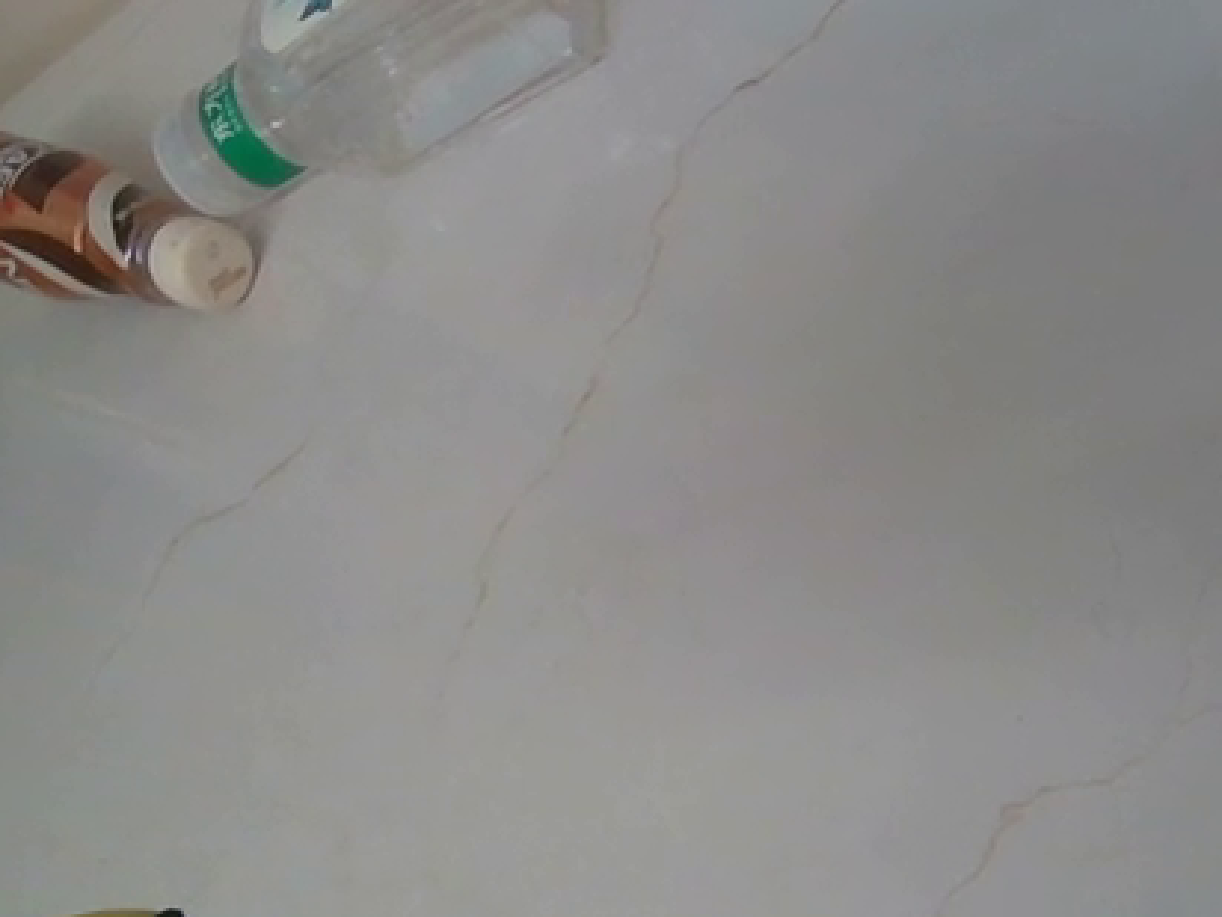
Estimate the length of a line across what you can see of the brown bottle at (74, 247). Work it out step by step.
Physical span ≈ 5.3 cm
Endpoints: (61, 296), (98, 161)
Span in pixels = √((98 − 61)² + (296 − 161)²) = 140 px
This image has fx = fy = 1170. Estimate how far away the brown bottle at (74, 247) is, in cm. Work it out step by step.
Distance = focal length × physical span / span in pixels = 1170 × 5.3 / 140 = 44.3 cm
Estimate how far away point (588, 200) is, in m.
0.347
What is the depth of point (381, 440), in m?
0.370
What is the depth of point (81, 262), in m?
0.429
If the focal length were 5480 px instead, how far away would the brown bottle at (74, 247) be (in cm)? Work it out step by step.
Distance = focal length × physical span / span in pixels = 5480 × 5.3 / 140 = 207.5 cm
